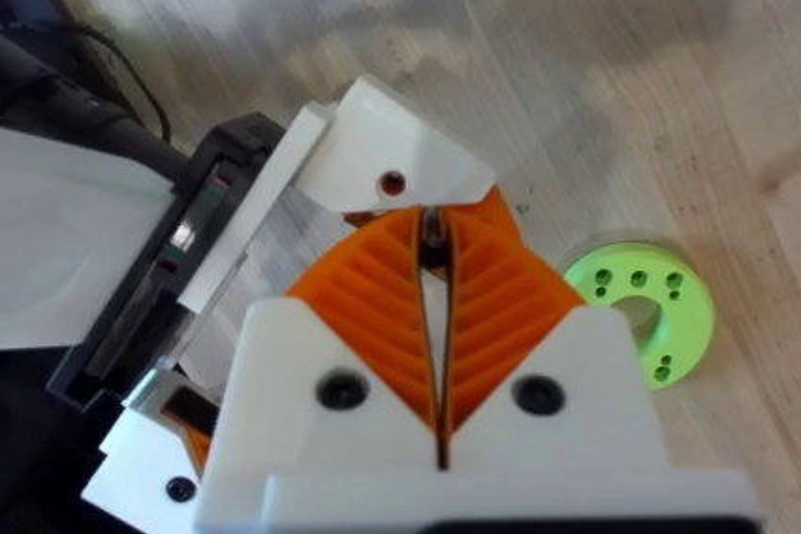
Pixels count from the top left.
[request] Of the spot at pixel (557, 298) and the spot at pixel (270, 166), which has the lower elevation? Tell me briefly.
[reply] It's the spot at pixel (270, 166).
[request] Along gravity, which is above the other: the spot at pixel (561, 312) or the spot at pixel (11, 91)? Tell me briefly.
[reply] The spot at pixel (561, 312) is higher.
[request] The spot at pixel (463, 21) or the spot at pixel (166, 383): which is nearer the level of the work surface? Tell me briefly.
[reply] The spot at pixel (463, 21) is lower.
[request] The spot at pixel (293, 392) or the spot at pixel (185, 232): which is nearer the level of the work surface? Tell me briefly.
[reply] It's the spot at pixel (185, 232).
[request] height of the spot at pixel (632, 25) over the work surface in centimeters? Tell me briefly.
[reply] Its height is 0.0cm.
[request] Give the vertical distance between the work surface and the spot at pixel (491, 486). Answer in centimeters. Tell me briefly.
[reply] Its height is 31.8cm.
